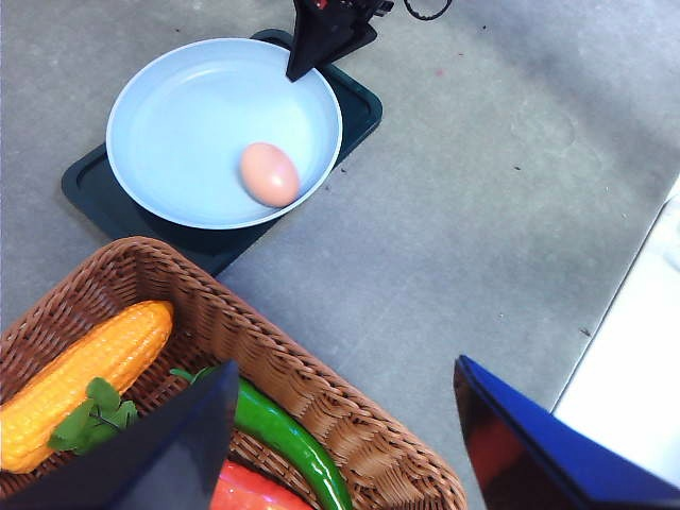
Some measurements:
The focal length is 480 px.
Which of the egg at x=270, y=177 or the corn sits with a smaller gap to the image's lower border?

the corn

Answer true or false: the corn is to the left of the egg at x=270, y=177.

true

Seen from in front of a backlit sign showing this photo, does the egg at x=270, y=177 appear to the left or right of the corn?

right

